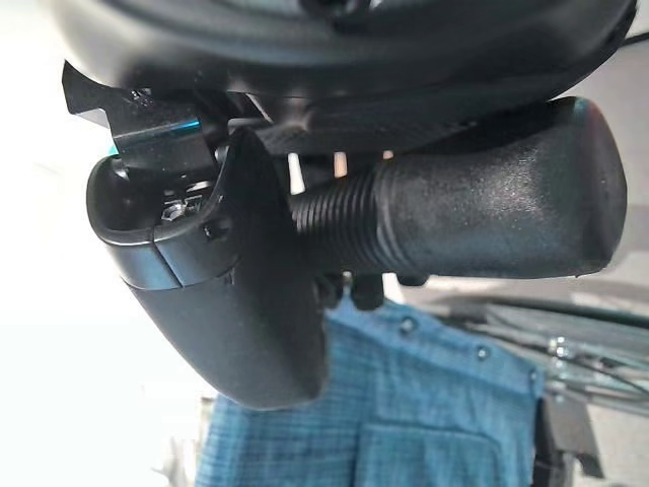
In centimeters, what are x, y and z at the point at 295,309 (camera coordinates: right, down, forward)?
(-0.7, 1.4, 7.8)

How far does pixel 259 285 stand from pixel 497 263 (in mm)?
51

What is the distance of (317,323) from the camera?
88 mm

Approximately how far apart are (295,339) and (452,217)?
0.05m

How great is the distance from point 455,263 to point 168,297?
63 mm

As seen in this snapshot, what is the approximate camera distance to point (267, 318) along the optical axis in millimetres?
71

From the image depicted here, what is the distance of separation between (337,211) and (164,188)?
38 millimetres

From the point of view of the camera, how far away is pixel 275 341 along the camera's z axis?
76 mm

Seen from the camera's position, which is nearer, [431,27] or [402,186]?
[431,27]

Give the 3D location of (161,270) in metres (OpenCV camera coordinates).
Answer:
(-0.032, 0.003, 0.060)

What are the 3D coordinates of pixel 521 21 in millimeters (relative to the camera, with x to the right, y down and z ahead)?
(30, -35, 45)

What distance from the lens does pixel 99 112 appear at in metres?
0.06

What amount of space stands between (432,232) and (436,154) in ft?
0.06

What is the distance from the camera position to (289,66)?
50 millimetres

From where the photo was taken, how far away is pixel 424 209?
0.216ft

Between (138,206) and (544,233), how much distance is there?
3.10 inches

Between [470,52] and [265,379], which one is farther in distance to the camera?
[265,379]

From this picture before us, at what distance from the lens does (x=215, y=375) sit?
3.19 inches

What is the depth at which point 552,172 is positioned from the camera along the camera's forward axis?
55 mm

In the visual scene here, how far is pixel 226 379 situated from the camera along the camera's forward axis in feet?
0.27

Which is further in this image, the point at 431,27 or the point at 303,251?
the point at 303,251
